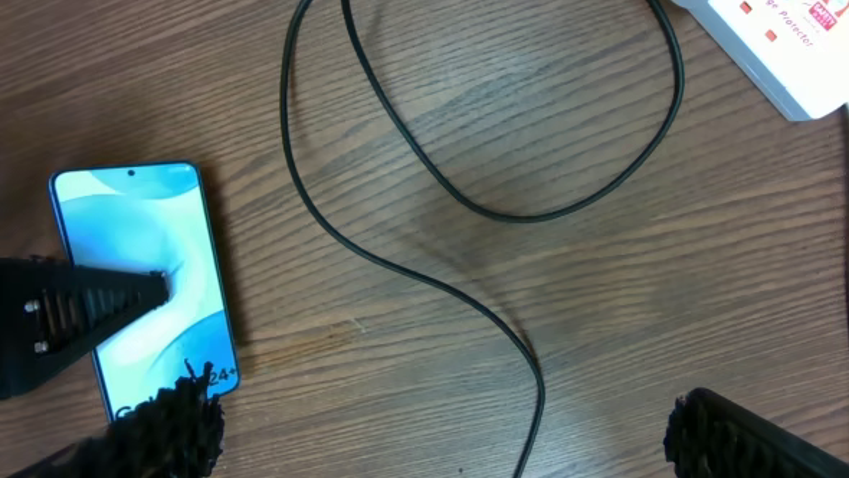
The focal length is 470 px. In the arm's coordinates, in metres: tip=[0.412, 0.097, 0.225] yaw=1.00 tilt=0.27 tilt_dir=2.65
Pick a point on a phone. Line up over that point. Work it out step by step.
Phone: at (130, 208)
Where the gripper would land: (466, 236)
Gap right in the picture ≈ -0.223 m
Gap up in the picture ≈ 0.021 m
Picture right, in the arm's axes = (cos(yaw), sin(yaw)) = (cos(1.00), sin(1.00)) = (0.540, 0.841)
Picture up, in the arm's axes = (-sin(yaw), cos(yaw)) = (-0.841, 0.540)
Move = gap right × picture right + gap up × picture up = -0.223 × (0.540, 0.841) + 0.021 × (-0.841, 0.540) = (-0.138, -0.176) m
Goal = tip + move = (0.412, 0.097) + (-0.138, -0.176) = (0.274, -0.079) m
Length of the move = √((-0.138)² + (-0.176)²) = 0.224 m
Lined up already (within 0.02 m)? 0.224 ≥ 0.02, so no
